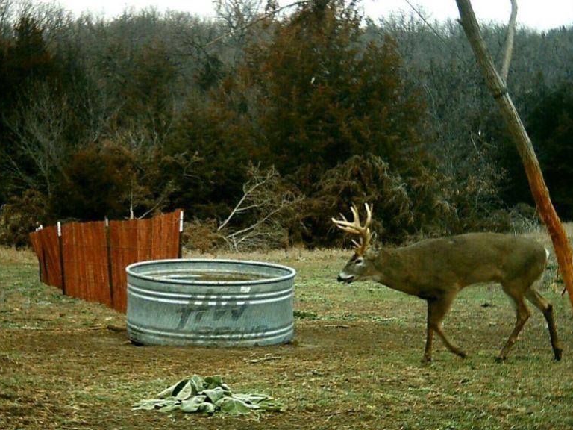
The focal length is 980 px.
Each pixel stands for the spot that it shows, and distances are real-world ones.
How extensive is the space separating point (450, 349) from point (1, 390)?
170 inches

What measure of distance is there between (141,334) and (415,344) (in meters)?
2.93

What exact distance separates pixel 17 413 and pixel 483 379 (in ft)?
12.7

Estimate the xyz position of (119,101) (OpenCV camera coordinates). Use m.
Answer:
(-7.23, -4.93, 42.46)

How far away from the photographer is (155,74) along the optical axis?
142 ft

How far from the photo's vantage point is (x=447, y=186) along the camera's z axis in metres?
36.5

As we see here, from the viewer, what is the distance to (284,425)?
6449 millimetres

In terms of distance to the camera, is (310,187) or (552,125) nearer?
(310,187)

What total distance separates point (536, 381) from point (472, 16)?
362cm

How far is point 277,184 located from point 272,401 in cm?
2548

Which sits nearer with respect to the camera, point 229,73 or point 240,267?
point 240,267

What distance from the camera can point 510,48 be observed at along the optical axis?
20.1 ft

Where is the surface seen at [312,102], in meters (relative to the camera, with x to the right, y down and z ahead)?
(0.91, -3.86, 33.70)

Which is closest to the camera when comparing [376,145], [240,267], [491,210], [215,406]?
[215,406]

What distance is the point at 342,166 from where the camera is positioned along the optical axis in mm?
33396

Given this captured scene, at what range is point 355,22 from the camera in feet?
78.8

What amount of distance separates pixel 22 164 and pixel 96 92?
6.92m

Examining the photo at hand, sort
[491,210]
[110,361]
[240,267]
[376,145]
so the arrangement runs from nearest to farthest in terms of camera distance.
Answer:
[110,361] < [240,267] < [376,145] < [491,210]

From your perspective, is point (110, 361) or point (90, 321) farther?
point (90, 321)

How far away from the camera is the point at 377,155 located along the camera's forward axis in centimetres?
3375

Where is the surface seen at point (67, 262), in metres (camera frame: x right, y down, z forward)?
(-3.68, 0.80, 16.46)

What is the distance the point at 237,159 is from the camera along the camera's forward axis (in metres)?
33.3

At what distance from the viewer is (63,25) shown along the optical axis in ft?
172
